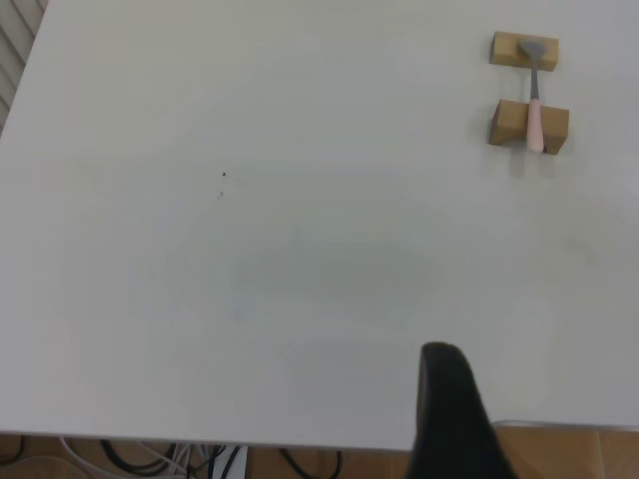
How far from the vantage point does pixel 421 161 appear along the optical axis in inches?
22.38

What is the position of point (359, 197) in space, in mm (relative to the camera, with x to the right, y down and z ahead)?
(31, -45, 554)

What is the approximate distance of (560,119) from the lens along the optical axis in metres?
0.54

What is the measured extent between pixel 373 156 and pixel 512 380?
0.769 feet

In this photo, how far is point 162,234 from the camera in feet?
1.78

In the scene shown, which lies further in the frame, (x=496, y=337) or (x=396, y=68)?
(x=396, y=68)

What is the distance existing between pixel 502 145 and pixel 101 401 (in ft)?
1.36

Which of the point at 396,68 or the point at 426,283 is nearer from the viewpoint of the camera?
the point at 426,283

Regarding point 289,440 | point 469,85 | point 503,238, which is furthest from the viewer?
point 469,85

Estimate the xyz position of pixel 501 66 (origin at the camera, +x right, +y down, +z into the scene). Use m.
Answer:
(0.175, -0.180, 0.614)

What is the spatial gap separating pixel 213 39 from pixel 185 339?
32.5 centimetres

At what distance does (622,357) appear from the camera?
1.587 ft

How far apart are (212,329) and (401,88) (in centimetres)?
30.0

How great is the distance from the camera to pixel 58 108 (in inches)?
23.94

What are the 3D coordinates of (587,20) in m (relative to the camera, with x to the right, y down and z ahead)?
(0.269, -0.234, 0.637)

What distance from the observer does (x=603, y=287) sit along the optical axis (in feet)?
1.67

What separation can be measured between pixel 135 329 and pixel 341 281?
175mm

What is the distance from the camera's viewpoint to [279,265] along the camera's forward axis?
0.53 meters

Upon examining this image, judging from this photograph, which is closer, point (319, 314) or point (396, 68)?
point (319, 314)

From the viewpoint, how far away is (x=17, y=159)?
0.58 m

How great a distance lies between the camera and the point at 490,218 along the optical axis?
0.54 metres

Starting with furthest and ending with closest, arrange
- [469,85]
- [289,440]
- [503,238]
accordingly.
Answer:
[469,85], [503,238], [289,440]

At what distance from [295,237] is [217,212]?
76mm
